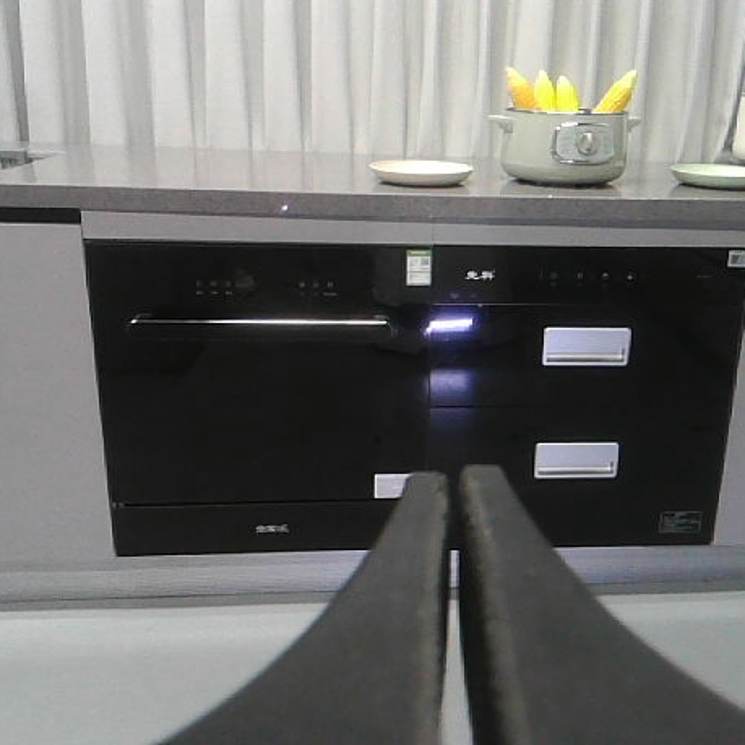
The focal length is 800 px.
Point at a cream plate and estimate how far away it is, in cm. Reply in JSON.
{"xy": [401, 172], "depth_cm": 143.1}
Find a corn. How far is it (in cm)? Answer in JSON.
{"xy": [619, 94], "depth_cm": 150.6}
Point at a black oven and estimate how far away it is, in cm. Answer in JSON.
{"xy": [279, 380], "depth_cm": 143.7}
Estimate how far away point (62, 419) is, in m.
1.41
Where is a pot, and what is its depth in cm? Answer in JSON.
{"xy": [554, 148], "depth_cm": 145.2}
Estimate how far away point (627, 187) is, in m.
1.54
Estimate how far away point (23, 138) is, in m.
1.88
